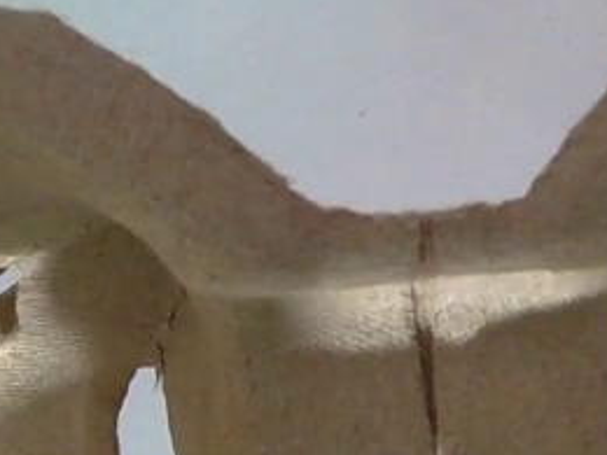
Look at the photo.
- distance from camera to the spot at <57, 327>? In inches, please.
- 3.7 inches
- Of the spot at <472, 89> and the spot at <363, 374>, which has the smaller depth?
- the spot at <363, 374>
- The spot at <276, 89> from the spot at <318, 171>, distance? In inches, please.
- 1.3 inches
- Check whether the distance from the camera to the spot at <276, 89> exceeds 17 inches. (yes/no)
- no
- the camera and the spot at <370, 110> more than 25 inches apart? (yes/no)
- no
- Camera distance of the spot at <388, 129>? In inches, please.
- 11.2 inches
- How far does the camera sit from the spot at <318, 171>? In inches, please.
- 11.2 inches
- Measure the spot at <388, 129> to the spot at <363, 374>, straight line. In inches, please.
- 8.8 inches
